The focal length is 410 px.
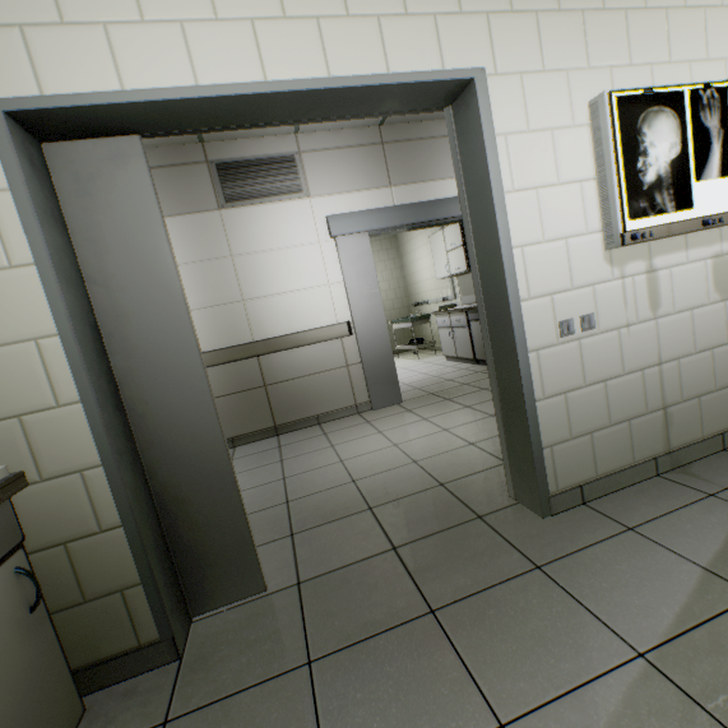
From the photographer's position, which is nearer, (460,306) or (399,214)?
(399,214)

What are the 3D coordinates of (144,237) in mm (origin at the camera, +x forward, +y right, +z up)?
(1751, -908, 522)

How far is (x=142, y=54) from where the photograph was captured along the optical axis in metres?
1.51

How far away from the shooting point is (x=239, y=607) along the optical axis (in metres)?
1.90

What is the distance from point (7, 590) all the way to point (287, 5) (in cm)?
218

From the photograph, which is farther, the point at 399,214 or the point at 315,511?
the point at 399,214

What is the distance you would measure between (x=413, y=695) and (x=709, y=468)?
2.00 metres

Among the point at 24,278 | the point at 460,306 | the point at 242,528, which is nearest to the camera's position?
the point at 24,278

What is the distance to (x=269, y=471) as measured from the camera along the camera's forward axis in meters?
3.69

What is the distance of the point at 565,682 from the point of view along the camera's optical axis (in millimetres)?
1189

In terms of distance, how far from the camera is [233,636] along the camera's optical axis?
5.63 feet

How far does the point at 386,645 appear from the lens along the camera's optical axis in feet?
4.87

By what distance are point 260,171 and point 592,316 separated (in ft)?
13.0

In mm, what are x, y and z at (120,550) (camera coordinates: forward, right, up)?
(1600, -940, -723)

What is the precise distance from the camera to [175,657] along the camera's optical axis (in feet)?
5.43

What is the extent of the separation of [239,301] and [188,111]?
316 centimetres

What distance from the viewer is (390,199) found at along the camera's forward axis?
5.01 m

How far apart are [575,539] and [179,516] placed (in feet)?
5.95

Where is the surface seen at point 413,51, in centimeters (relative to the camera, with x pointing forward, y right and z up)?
(173, 21, 130)

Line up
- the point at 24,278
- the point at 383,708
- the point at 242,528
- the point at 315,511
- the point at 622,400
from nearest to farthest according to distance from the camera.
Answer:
the point at 383,708, the point at 24,278, the point at 242,528, the point at 622,400, the point at 315,511

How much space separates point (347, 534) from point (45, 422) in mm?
1531

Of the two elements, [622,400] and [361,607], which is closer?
[361,607]

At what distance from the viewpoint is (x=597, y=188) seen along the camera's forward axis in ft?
6.51
